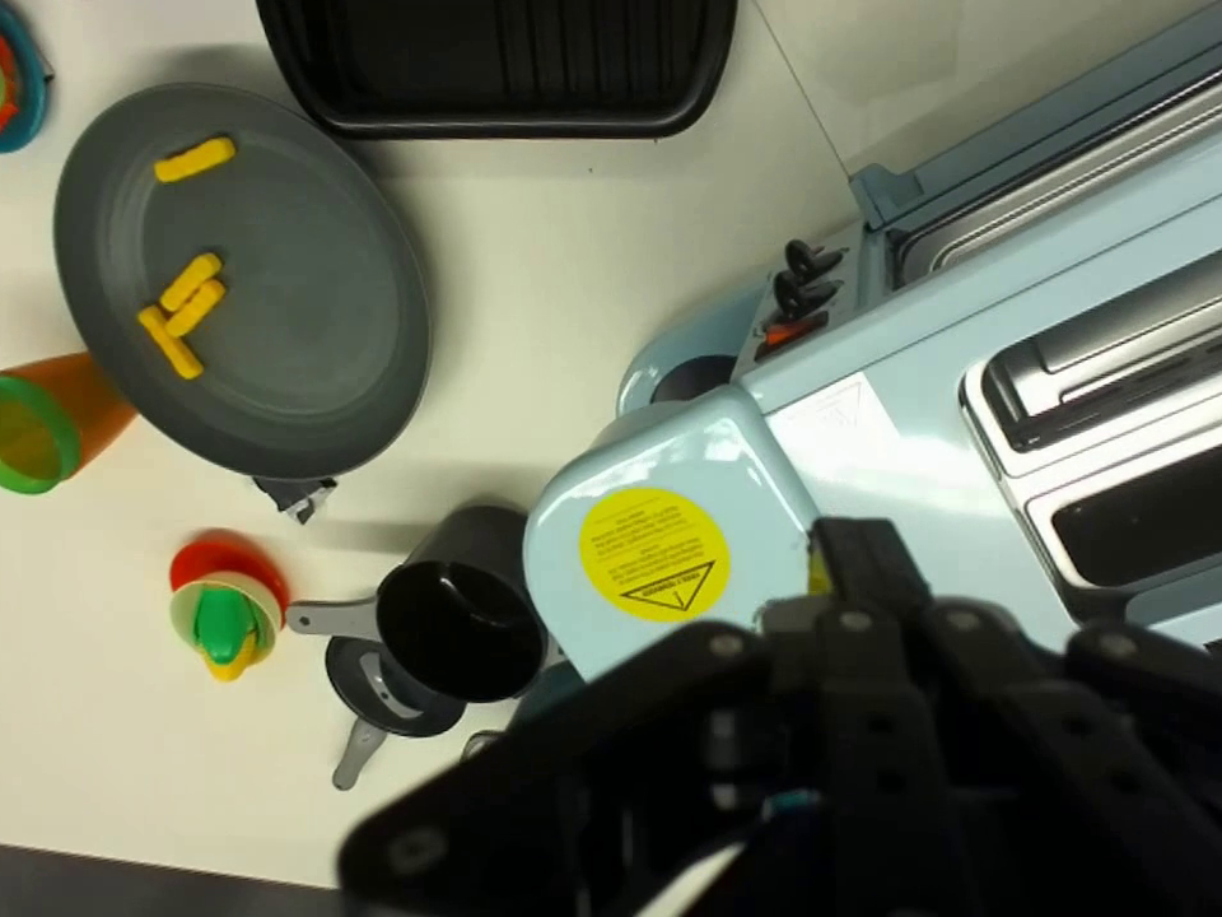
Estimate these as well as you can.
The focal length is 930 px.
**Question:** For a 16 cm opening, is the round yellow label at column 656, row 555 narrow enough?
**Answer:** Yes

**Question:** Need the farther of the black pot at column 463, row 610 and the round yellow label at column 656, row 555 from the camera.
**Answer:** The black pot

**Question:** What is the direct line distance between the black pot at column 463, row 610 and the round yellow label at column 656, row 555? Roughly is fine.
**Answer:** 33 cm

